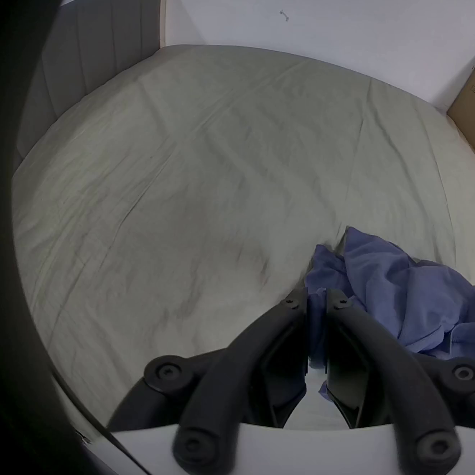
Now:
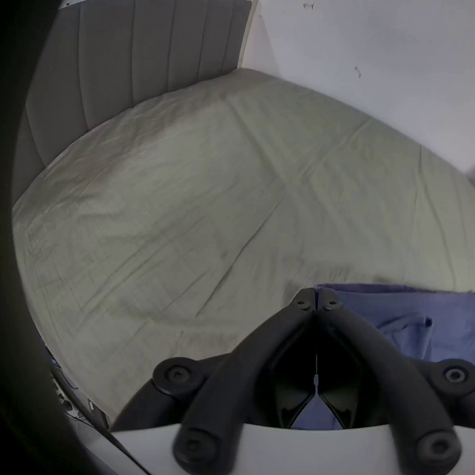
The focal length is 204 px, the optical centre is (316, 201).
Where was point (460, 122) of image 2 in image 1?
[412, 47]
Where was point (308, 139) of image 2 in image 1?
[218, 89]
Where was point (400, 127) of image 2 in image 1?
[344, 63]
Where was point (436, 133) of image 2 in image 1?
[387, 62]
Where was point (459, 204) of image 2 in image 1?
[424, 131]
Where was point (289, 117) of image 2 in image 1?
[202, 75]
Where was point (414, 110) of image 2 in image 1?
[355, 42]
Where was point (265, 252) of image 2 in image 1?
[144, 223]
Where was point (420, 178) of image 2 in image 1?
[368, 106]
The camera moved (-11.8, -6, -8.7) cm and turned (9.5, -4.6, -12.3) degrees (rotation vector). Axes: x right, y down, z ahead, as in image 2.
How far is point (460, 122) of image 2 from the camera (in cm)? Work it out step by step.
Same point in image 1: (412, 47)
Lens distortion: too large to triangulate
Depth by eye ≈ 80.8 cm
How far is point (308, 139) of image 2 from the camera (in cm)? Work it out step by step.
Same point in image 1: (218, 89)
Lens distortion: too large to triangulate
Depth by eye ≈ 53.3 cm
